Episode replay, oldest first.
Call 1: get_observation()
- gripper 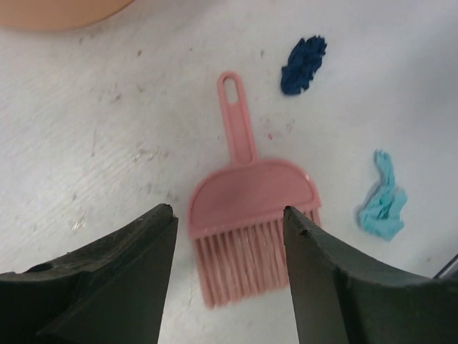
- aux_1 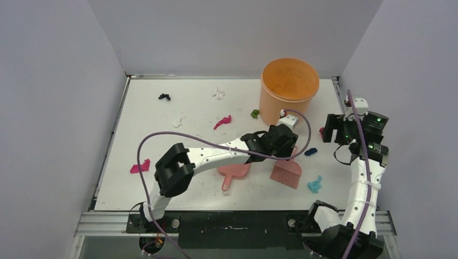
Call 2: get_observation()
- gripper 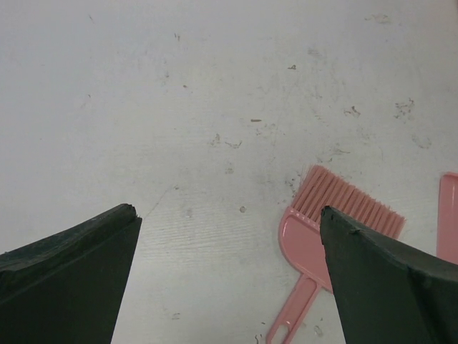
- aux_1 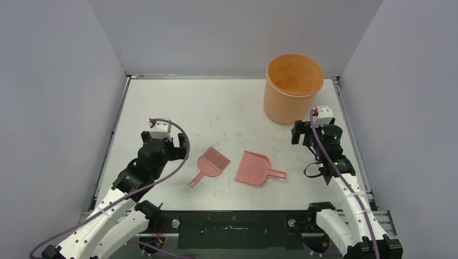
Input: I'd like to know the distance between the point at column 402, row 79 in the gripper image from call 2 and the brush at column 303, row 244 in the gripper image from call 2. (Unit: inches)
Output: roughly 10.2in
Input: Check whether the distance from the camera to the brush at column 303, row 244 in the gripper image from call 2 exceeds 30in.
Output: no
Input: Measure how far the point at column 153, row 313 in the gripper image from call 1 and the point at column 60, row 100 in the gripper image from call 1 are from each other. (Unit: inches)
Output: About 7.9in, straight-line.
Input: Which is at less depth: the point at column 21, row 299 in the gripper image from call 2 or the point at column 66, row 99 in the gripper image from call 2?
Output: The closer one is the point at column 21, row 299 in the gripper image from call 2.
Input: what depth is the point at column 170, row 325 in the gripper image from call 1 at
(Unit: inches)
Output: 10.2in from the camera.
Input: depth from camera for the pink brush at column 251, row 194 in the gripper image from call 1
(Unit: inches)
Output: The camera is 10.7in from the pink brush at column 251, row 194 in the gripper image from call 1.
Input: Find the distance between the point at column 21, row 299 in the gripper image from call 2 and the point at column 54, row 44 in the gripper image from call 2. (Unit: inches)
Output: Looks like 16.3in.
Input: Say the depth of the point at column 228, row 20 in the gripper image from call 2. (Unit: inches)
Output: 16.5in.
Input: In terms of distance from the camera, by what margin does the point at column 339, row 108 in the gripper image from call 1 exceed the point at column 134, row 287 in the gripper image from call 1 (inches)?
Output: 7.7in behind.
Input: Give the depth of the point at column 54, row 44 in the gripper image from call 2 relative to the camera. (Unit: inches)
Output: Approximately 15.6in.
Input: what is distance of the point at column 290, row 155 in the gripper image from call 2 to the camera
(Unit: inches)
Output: That's 14.3in.
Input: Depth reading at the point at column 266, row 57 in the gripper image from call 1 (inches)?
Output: I'd estimate 11.0in.
